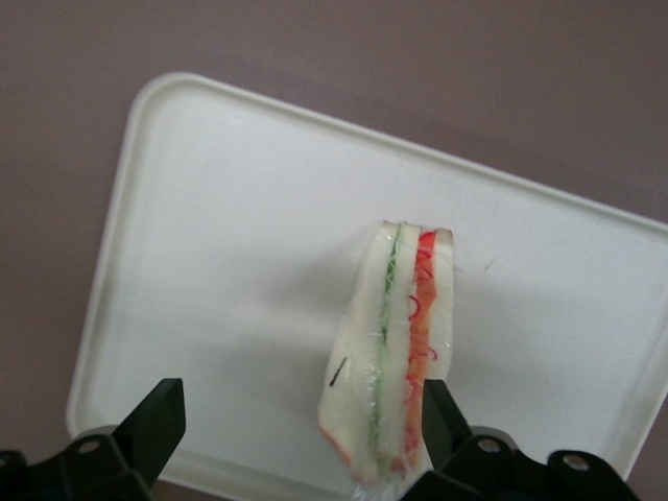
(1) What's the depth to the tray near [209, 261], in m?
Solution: 0.267 m
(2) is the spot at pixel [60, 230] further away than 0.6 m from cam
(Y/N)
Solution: N
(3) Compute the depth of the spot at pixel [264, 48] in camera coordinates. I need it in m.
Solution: 0.250 m
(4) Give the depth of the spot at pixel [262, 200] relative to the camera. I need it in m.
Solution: 0.260 m
